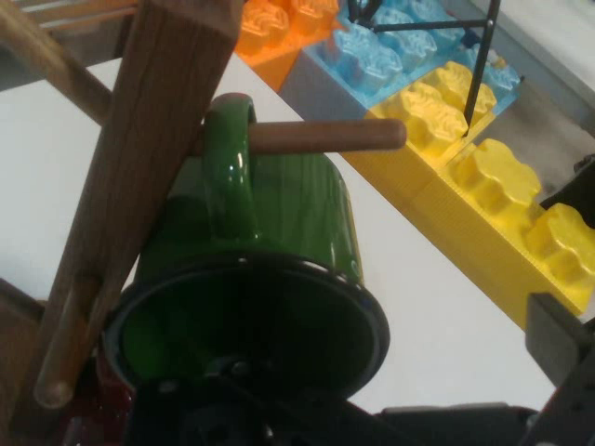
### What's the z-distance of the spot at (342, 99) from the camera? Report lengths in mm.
915 millimetres

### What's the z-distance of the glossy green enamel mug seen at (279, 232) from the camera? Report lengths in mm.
165 millimetres

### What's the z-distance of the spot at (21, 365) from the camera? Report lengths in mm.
345 millimetres

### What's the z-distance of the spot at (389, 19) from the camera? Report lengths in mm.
1056 millimetres

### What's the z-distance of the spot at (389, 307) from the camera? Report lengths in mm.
535 millimetres

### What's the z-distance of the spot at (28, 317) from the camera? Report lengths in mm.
235 millimetres

